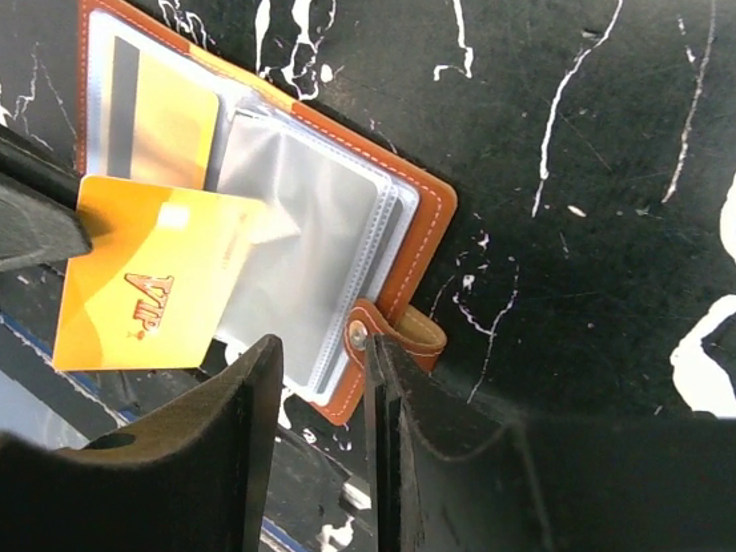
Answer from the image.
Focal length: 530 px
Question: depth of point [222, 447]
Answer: Approximately 7.2 centimeters.

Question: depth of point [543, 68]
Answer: Approximately 12.3 centimeters.

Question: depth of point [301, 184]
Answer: Approximately 15.7 centimeters.

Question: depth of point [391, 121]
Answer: Approximately 14.8 centimeters.

